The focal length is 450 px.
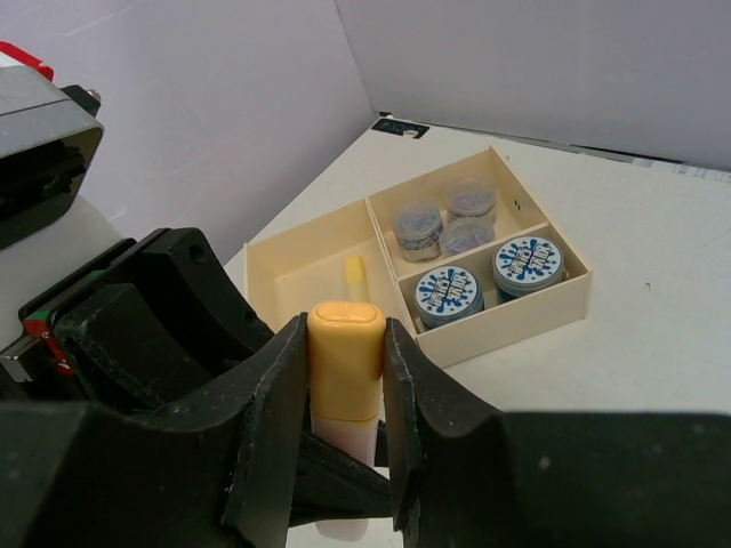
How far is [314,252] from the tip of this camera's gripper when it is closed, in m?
0.45

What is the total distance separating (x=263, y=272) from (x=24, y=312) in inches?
18.14

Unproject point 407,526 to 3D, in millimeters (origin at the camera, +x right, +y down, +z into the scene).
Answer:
(7, 43, 77)

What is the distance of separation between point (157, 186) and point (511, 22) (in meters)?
0.51

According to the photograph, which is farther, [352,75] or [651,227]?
[352,75]

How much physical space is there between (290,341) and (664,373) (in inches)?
15.50

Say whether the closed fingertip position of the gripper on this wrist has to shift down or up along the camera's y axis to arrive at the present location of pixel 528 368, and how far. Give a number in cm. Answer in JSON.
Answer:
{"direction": "down", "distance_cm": 6.8}

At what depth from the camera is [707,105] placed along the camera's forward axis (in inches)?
19.10

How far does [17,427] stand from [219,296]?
0.13 m

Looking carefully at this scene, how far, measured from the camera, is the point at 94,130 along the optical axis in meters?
0.12

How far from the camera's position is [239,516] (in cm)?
6.6

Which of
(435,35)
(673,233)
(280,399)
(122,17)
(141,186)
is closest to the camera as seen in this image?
(280,399)

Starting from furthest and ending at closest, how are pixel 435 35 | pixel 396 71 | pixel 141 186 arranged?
pixel 396 71, pixel 435 35, pixel 141 186

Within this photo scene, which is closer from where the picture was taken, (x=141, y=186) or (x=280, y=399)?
(x=280, y=399)

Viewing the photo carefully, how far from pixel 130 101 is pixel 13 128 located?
0.53 m

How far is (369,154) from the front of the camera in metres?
0.74

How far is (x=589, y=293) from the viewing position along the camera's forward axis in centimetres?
41.3

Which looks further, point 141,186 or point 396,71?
point 396,71

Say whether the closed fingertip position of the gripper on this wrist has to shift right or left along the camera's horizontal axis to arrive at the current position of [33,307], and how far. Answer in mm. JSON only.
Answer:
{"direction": "left", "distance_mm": 88}

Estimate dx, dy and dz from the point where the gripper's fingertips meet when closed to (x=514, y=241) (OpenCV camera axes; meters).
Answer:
(0.151, -0.055, 0.286)

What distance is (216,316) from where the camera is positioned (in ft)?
0.51

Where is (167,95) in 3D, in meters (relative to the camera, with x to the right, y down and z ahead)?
(-0.257, -0.240, 0.573)

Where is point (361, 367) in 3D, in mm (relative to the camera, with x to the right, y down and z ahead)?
(-1, 26, 134)

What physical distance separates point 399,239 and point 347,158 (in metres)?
0.28

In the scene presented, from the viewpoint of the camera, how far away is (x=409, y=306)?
1.500 ft

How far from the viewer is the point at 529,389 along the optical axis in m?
0.42

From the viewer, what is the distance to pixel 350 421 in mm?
147
